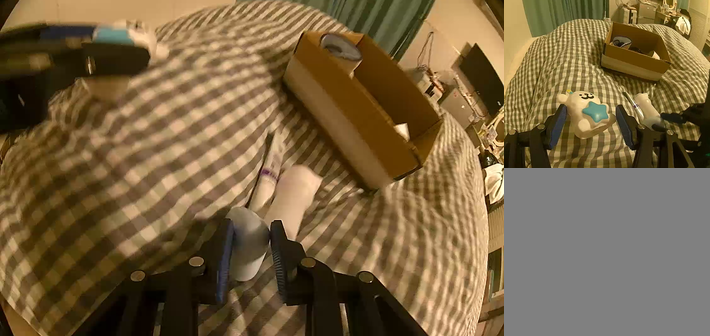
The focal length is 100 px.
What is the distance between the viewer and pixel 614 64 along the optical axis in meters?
0.315

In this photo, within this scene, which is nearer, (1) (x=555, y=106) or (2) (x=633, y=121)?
(2) (x=633, y=121)

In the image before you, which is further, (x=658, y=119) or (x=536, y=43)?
(x=536, y=43)

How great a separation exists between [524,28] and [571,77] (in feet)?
2.337

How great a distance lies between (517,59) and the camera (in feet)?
1.432

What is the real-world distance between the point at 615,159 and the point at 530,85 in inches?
12.40

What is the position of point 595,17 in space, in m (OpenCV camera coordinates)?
(-0.211, -1.482, 1.971)

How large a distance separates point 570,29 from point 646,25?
0.449 m

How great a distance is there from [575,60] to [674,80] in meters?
0.314

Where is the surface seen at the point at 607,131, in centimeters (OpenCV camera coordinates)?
(0.2, 7.5, 15.4)

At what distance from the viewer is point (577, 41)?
356 millimetres

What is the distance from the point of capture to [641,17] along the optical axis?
65.47 inches

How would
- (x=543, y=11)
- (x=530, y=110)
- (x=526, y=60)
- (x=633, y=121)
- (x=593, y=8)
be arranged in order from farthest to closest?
(x=593, y=8) > (x=543, y=11) > (x=526, y=60) > (x=530, y=110) > (x=633, y=121)

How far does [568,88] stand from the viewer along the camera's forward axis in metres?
0.195

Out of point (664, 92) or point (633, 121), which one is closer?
point (633, 121)

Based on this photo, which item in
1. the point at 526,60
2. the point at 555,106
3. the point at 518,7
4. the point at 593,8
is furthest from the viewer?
the point at 593,8

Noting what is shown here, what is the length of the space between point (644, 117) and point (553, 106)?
0.695 ft

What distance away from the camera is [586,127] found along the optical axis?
9.5 cm

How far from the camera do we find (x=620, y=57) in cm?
29.1

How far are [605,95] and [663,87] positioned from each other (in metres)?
0.213

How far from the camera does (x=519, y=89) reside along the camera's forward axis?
26.0 centimetres

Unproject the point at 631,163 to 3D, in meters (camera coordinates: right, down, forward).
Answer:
(0.044, 0.122, 0.123)

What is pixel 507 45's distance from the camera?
1.155 feet
